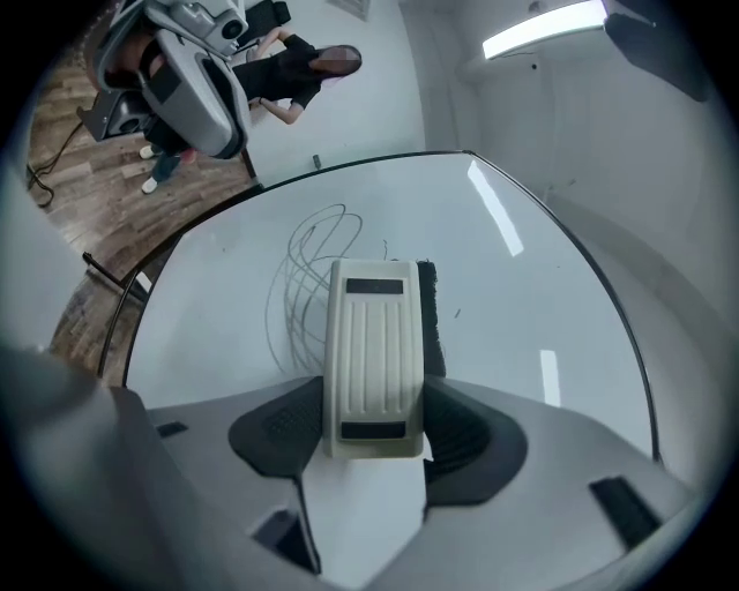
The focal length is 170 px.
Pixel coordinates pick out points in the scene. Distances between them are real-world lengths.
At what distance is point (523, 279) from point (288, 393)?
235 mm

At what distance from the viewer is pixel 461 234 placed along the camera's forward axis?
8.00 inches

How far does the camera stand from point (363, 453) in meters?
0.074

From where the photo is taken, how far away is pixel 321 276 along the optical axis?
0.632 ft

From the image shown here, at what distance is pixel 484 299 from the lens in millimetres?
156

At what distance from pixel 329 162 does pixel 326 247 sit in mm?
2349

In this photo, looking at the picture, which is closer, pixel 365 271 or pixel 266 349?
pixel 365 271

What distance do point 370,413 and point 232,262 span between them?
0.957 ft

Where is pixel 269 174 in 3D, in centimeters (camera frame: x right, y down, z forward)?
(-135.3, -156.3, 182.7)

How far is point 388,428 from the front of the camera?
0.077 m

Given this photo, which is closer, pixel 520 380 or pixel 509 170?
pixel 520 380

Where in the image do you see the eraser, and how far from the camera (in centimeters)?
(373, 353), 8.8 centimeters

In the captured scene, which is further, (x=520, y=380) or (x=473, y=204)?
(x=473, y=204)

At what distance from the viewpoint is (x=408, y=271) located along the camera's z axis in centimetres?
10.1

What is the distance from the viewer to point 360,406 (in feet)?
0.262

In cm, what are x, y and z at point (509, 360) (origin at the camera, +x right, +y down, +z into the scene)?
(11.9, 5.8, 12.4)

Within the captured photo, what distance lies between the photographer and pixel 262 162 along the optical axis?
5.598ft

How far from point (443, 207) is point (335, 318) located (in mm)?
240
